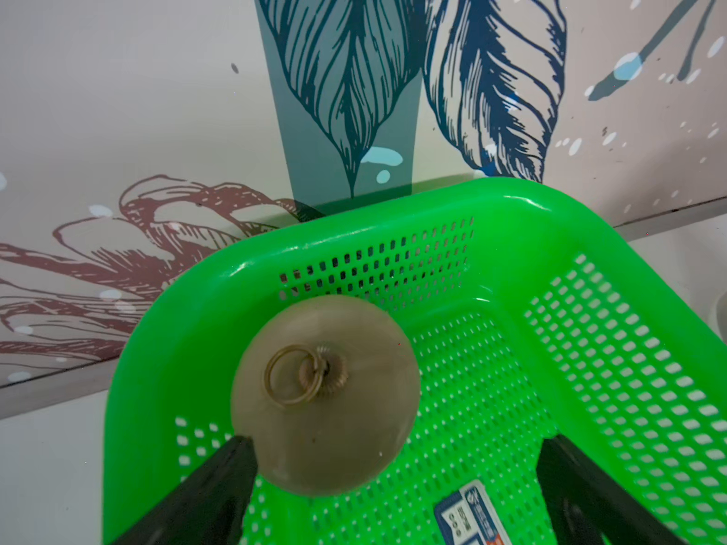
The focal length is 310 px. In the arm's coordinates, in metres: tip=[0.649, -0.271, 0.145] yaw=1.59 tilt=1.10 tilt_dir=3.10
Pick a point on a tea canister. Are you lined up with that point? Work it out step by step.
Tea canister: pixel (324, 393)
Going straight down, the gripper lands at: (388, 461)
Offset right in the picture: about -0.027 m
Offset up in the picture: about 0.022 m
Picture right, in the arm's axes = (cos(yaw), sin(yaw)) = (cos(1.59), sin(1.59)) = (-0.019, 1.000)
Picture up, in the arm's axes = (-sin(yaw), cos(yaw)) = (-1.000, -0.019)
Move = offset right * picture right + offset up * picture up = -0.027 * (-0.019, 1.000) + 0.022 * (-1.000, -0.019) = (-0.021, -0.027) m
Target = tip + move = (0.649, -0.271) + (-0.021, -0.027) = (0.628, -0.298) m
Distance to move = sqrt((-0.021)^2 + (-0.027)^2) = 0.034 m
Lined up (within 0.02 m)? 0.034 >= 0.02, so no
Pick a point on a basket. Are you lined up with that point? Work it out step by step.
Basket: pixel (585, 230)
Going straight down, the gripper lands at: (388, 461)
Offset right in the picture: about 0.122 m
Offset up in the picture: about 0.120 m
Picture right, in the arm's axes = (cos(yaw), sin(yaw)) = (cos(1.59), sin(1.59)) = (-0.019, 1.000)
Picture up, in the arm's axes = (-sin(yaw), cos(yaw)) = (-1.000, -0.019)
Move = offset right * picture right + offset up * picture up = 0.122 * (-0.019, 1.000) + 0.120 * (-1.000, -0.019) = (-0.122, 0.120) m
Target = tip + move = (0.649, -0.271) + (-0.122, 0.120) = (0.527, -0.151) m
Distance to move = sqrt((-0.122)^2 + 0.120^2) = 0.171 m
Lined up (within 0.02 m)? 0.171 >= 0.02, so no
